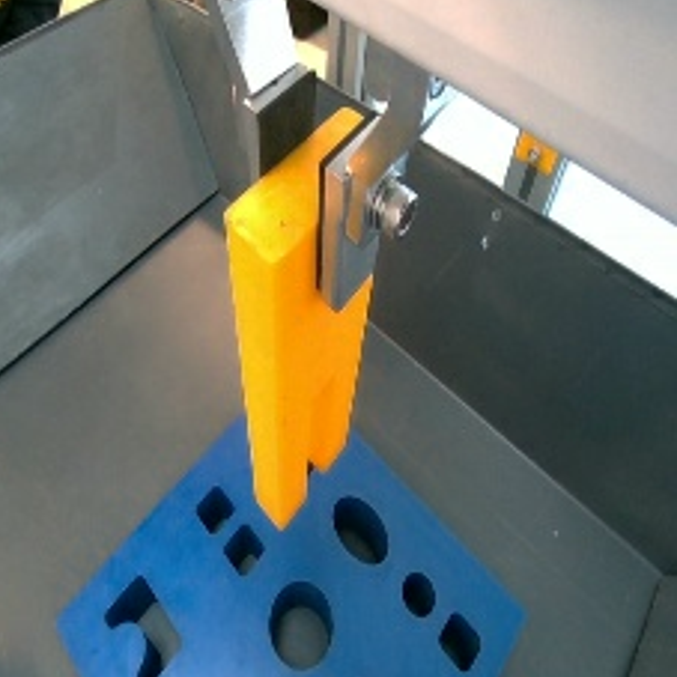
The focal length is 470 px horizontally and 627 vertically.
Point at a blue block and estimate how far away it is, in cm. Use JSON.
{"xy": [365, 603], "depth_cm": 31.8}
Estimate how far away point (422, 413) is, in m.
0.45
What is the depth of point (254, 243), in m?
0.12
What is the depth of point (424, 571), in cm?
32.7
